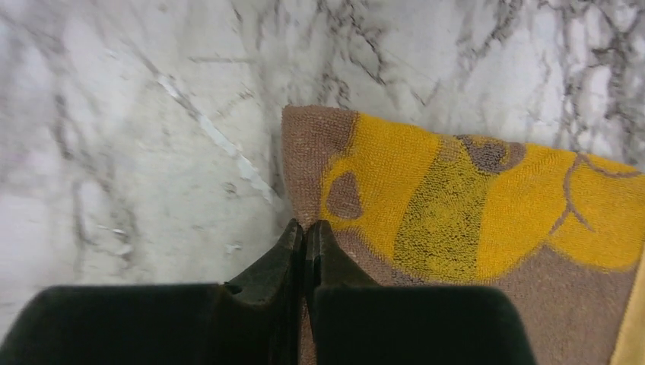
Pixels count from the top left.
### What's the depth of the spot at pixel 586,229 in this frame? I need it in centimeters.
19.9 centimetres

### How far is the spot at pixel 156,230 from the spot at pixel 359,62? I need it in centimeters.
13.6 centimetres

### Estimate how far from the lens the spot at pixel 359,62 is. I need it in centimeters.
17.9 centimetres

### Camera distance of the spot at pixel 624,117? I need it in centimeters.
21.2 centimetres

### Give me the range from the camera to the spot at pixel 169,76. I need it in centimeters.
16.2 centimetres

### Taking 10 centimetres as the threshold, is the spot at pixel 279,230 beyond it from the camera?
yes

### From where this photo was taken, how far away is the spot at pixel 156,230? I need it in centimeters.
16.2 centimetres

